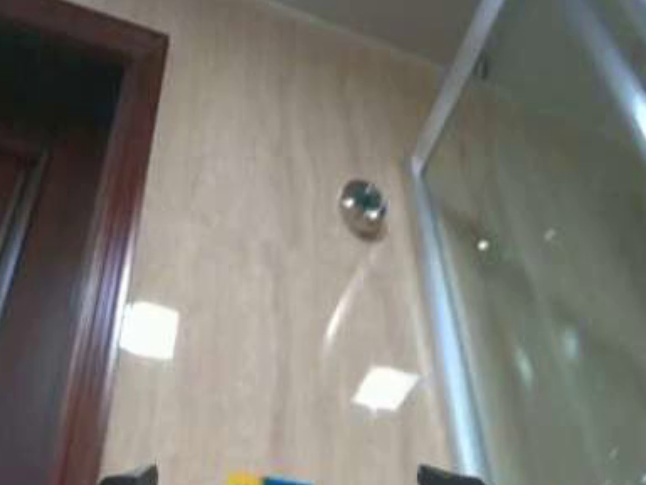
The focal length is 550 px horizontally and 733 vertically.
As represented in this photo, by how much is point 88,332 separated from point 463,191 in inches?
27.28

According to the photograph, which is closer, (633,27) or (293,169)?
(633,27)

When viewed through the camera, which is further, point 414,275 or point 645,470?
point 414,275

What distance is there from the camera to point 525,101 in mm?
885

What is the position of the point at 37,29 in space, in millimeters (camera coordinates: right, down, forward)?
(-526, -295, 979)

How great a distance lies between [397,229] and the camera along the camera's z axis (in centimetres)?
106.2

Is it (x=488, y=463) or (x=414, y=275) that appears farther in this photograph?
(x=414, y=275)

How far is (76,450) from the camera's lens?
599mm

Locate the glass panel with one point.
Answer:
[628, 275]

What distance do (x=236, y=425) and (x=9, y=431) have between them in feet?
0.994

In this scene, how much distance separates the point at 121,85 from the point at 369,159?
0.503m

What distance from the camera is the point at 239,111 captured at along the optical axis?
1.088m

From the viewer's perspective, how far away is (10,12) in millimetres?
973

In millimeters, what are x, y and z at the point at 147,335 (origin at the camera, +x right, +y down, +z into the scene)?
(-245, 97, 737)

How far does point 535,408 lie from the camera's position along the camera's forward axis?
76.9 centimetres

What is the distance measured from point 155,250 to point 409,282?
0.445 meters

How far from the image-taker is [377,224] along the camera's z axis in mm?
1038

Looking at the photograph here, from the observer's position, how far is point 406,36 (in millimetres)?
1392
